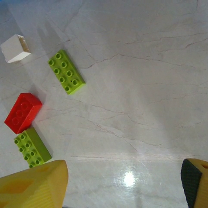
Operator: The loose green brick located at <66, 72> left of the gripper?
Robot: yes
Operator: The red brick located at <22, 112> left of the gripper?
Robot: yes
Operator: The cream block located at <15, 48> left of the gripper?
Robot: yes
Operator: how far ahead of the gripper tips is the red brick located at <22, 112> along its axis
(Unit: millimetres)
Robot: roughly 169 mm
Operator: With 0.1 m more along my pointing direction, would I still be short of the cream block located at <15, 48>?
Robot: yes
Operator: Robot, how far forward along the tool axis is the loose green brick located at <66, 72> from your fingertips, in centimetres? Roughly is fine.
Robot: roughly 18 cm
